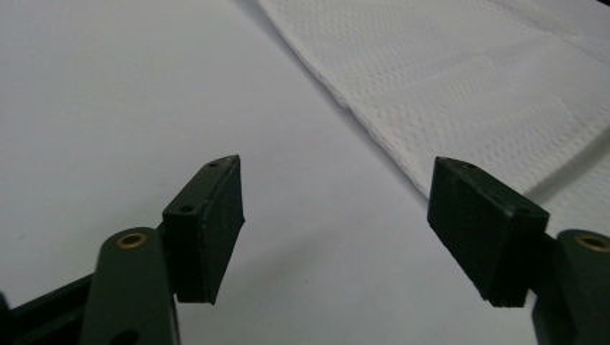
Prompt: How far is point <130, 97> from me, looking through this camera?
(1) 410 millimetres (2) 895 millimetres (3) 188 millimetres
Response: (3) 188 millimetres

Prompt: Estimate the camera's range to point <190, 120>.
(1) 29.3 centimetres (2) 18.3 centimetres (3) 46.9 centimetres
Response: (2) 18.3 centimetres

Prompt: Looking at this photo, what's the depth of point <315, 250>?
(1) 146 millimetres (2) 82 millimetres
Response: (1) 146 millimetres

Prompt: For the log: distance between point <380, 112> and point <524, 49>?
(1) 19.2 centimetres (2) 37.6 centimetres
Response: (1) 19.2 centimetres

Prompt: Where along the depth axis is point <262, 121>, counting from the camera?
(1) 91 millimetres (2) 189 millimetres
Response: (2) 189 millimetres

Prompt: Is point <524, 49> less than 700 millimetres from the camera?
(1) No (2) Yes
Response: (2) Yes

